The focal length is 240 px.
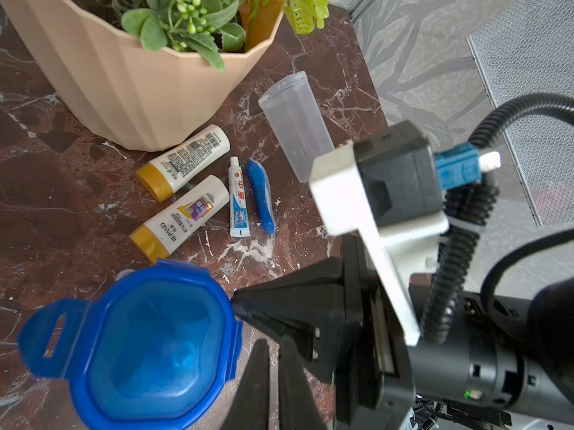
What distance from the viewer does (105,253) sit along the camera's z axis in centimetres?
24.1

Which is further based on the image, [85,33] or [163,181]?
[163,181]

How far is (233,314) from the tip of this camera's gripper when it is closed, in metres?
0.070

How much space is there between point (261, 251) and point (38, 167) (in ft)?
0.852

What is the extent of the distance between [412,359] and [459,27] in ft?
2.280

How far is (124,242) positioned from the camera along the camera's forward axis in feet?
0.829

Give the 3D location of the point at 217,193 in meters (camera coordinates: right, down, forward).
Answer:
(-0.089, -0.026, 0.300)

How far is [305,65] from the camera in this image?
494mm

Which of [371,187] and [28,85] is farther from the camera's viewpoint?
[28,85]

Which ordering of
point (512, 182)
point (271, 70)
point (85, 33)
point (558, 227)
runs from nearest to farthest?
point (85, 33)
point (271, 70)
point (558, 227)
point (512, 182)

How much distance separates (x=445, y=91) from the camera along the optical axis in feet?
1.955

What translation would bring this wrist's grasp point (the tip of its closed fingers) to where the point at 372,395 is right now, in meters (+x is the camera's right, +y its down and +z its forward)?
(0.046, 0.031, 0.023)

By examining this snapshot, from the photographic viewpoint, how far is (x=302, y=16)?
0.203 meters

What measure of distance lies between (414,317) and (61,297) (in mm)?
291

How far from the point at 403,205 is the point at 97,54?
0.179 metres

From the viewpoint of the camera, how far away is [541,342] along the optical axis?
11.6cm

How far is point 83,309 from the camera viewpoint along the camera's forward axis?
0.120 meters

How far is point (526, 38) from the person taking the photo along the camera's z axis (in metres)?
0.477

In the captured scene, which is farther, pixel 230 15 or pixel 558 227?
pixel 558 227

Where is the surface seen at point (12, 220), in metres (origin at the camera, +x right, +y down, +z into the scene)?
(-0.252, 0.005, 0.206)

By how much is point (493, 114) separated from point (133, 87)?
0.658 ft

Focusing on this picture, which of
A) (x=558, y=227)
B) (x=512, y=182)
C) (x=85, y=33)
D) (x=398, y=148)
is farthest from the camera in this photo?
(x=512, y=182)

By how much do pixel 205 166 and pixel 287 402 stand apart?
11.14 inches

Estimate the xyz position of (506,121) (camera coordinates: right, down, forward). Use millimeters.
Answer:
(87, -35, 101)

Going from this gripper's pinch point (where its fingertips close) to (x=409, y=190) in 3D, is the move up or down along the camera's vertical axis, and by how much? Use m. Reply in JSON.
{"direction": "up", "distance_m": 0.059}

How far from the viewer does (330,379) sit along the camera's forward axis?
0.506 feet

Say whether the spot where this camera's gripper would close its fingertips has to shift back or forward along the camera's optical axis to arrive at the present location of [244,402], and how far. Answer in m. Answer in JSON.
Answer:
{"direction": "back", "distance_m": 0.031}
